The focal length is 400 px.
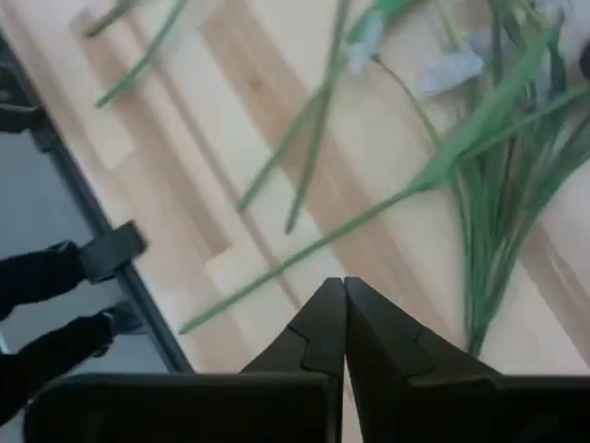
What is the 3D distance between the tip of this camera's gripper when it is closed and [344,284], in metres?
0.008

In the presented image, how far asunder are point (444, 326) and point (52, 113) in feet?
1.082

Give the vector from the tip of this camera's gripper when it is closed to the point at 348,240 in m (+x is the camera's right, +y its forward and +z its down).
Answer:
(0.020, 0.141, -0.007)

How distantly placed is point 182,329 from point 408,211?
18.5 centimetres

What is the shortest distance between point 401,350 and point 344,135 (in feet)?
0.634

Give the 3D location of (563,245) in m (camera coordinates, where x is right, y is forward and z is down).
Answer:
(0.145, 0.211, 0.013)

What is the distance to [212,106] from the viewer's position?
10.72 inches

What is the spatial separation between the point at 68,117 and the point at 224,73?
0.140 meters

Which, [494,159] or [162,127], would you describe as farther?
[162,127]

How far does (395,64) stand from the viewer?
23.0 centimetres

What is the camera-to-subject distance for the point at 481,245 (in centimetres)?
21.8

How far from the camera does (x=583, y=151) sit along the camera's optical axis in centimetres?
20.1

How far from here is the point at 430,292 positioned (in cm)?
23.7

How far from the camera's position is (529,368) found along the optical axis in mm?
223

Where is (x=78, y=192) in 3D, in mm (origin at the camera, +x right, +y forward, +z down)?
(-172, 319, -23)

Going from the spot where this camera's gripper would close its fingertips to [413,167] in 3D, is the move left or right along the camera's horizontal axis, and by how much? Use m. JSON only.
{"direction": "right", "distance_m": 0.056}

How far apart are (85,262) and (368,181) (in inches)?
8.94

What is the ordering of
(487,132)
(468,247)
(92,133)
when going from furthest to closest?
(92,133) > (468,247) > (487,132)

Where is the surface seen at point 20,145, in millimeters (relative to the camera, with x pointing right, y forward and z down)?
(-886, 1300, -244)

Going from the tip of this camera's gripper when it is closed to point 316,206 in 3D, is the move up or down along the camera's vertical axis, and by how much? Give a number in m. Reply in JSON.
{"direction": "up", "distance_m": 0.029}

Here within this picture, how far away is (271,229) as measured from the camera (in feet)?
0.875

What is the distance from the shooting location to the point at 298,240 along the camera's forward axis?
261 millimetres

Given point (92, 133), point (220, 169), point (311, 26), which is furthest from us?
point (92, 133)

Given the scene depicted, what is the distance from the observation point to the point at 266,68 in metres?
0.257

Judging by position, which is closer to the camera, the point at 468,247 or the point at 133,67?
the point at 468,247

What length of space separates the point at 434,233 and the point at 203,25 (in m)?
0.202
